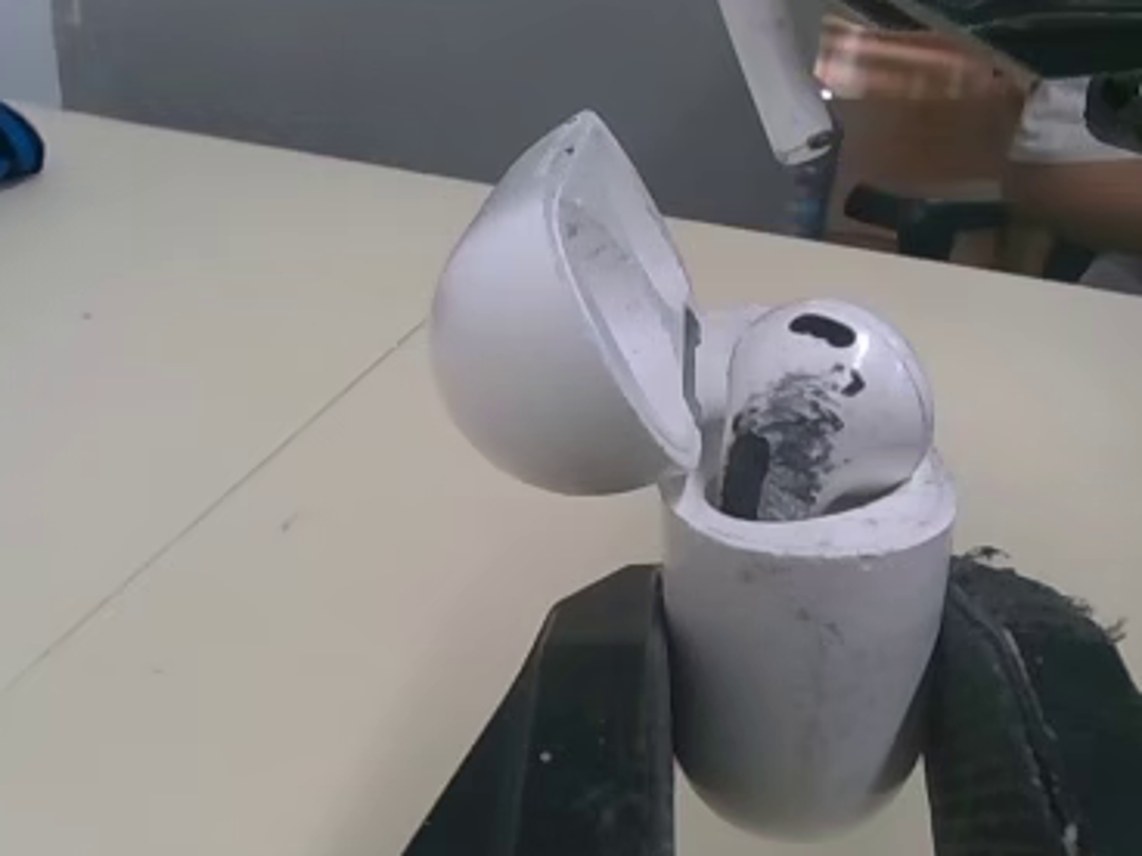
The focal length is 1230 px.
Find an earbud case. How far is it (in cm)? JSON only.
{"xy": [581, 370], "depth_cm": 7.4}
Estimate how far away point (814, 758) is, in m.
0.082
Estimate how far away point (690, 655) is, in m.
0.082
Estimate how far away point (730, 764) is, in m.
0.084
